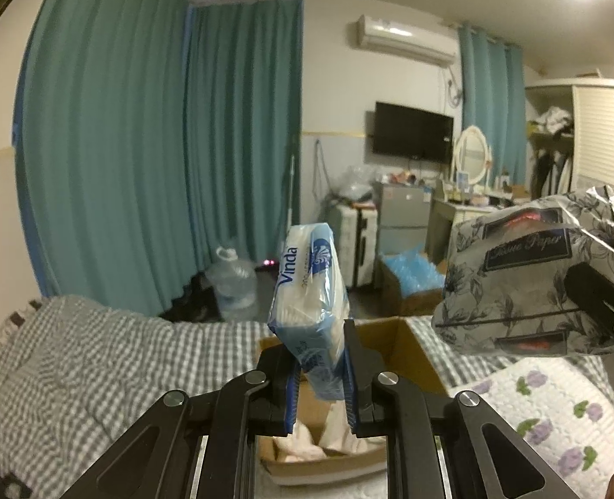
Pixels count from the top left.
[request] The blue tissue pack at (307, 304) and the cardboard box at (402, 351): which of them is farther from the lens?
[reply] The cardboard box.
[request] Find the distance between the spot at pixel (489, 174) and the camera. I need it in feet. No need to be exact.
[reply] 7 ft.
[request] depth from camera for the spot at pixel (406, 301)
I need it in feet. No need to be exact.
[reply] 5 ft.
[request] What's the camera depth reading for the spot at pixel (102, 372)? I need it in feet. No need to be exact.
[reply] 1 ft.
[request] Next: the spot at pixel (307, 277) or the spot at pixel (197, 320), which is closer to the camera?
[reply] The spot at pixel (307, 277).
